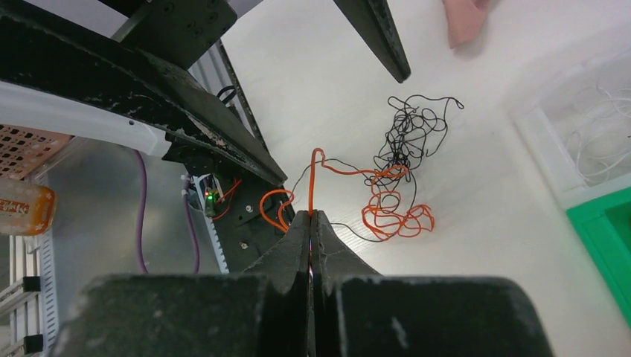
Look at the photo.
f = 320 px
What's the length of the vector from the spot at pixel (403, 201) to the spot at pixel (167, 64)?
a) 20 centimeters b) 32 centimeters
b
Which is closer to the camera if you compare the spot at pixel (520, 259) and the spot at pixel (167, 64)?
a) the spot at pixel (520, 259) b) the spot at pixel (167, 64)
b
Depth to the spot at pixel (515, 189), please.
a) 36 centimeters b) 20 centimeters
a
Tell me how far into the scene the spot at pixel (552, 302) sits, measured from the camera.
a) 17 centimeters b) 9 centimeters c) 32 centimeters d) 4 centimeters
c
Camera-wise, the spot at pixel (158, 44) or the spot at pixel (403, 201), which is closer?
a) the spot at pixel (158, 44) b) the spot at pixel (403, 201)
a
